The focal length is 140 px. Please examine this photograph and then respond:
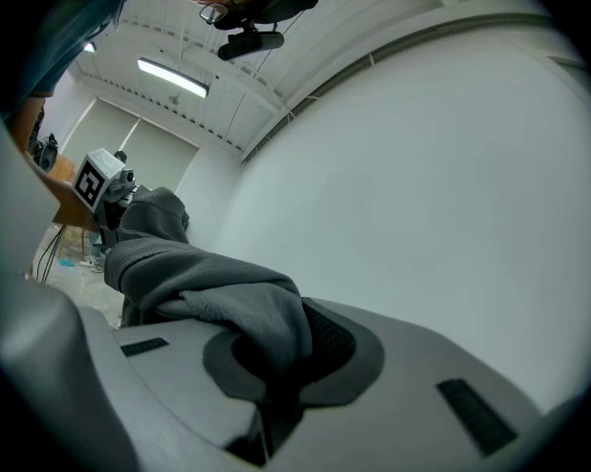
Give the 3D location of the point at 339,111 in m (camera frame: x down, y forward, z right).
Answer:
(-0.858, 0.774, 0.293)

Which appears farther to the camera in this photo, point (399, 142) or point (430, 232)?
point (399, 142)

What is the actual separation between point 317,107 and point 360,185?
1.218 metres

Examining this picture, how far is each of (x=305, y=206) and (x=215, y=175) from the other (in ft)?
9.548

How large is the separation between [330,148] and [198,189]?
9.500 ft

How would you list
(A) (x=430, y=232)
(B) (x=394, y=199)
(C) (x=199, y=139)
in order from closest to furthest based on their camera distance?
(A) (x=430, y=232) → (B) (x=394, y=199) → (C) (x=199, y=139)

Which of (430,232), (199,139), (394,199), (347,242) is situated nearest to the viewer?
(430,232)

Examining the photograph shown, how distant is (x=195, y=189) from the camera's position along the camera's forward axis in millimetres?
2533

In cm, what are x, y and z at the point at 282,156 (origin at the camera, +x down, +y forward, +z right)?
(-75.2, 125.0, -12.6)

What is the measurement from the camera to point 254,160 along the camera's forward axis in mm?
2336

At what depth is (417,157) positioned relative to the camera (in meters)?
0.317

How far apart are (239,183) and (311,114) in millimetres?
1857

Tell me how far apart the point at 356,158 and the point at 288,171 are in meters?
0.597

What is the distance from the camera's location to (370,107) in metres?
0.552

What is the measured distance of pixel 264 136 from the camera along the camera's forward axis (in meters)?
1.978

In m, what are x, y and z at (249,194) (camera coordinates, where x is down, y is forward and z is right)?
(-0.494, 1.645, -0.556)

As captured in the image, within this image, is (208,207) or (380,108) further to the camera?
(208,207)

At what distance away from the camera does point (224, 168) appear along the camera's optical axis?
9.170 feet

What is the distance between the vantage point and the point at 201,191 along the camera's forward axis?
2589mm

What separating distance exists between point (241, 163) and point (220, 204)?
1063 millimetres

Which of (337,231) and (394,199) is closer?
(394,199)

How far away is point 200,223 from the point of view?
2604 mm

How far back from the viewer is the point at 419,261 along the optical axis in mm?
260
